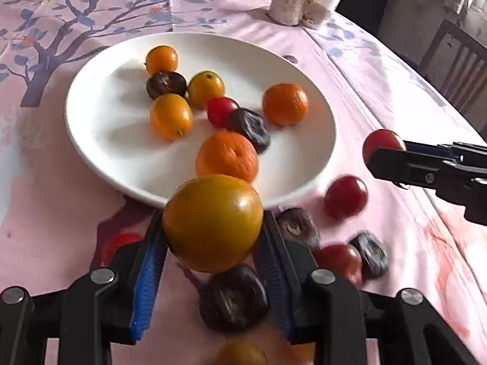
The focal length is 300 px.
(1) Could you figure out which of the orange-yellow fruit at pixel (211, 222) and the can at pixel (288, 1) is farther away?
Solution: can
